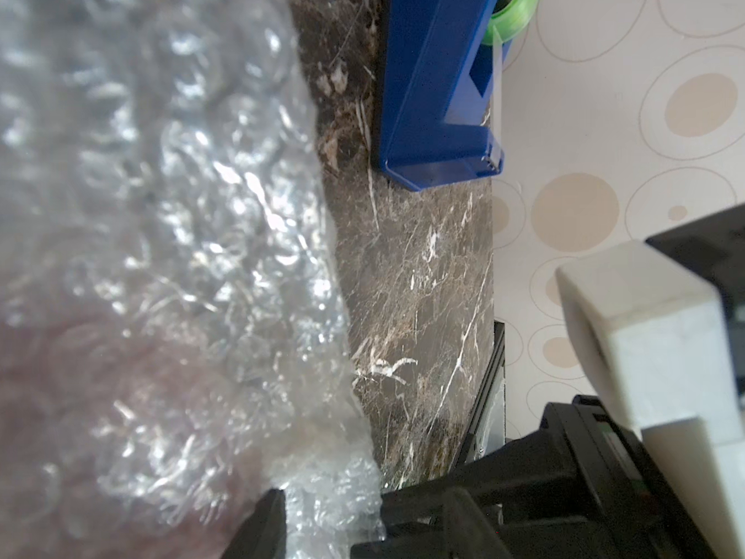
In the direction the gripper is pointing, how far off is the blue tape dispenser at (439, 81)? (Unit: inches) Around 6.5 in
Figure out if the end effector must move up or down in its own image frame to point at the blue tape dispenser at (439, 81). Up
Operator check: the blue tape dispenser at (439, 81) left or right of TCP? Right
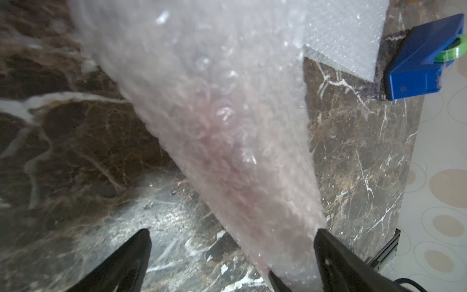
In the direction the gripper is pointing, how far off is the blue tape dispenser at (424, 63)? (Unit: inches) Around 9.5 in
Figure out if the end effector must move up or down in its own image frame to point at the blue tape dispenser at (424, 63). Up
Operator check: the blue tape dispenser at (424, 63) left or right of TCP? Right
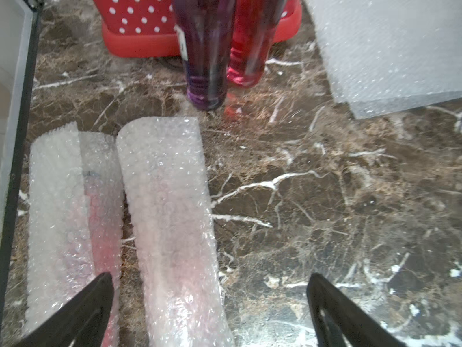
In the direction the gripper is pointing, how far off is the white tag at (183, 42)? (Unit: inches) Around 5.6 in
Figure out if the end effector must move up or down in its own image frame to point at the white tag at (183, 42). Up
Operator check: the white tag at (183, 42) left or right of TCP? Left
